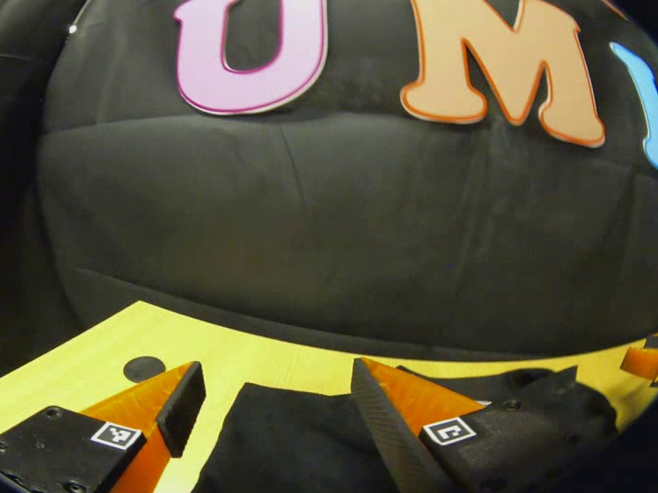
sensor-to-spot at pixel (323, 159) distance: 12.5 in.
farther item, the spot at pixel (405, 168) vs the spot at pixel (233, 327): The spot at pixel (233, 327).
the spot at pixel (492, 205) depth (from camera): 11.8 in.
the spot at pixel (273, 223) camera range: 13.6 in.
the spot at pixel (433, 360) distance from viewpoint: 14.2 in.
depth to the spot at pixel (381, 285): 13.6 in.
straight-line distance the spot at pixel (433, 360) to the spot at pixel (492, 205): 9.4 in.
